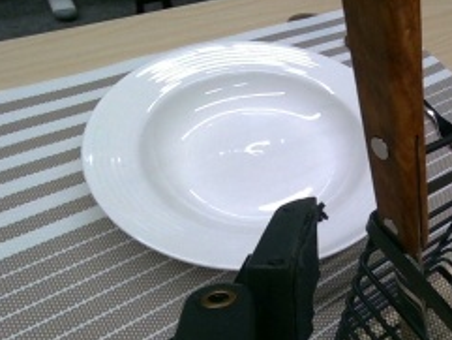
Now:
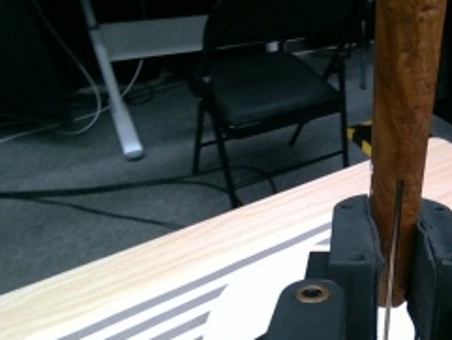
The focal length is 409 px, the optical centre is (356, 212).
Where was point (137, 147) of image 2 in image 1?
[69, 5]
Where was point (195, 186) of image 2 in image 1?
hidden
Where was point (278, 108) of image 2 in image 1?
out of view
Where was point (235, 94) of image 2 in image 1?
out of view
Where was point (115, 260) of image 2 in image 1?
out of view
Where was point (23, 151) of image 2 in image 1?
out of view
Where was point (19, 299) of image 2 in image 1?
out of view
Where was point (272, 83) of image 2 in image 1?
out of view
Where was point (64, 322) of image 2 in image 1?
out of view
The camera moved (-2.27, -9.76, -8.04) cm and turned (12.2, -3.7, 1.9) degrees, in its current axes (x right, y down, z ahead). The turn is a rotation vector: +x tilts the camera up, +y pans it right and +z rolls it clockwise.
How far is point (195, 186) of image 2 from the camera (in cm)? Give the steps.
In image 1: hidden, so can't triangulate
Depth by eye ≈ 151.9 cm
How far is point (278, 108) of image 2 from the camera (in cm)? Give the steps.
In image 1: out of view, so can't triangulate
Depth by eye ≈ 116.1 cm
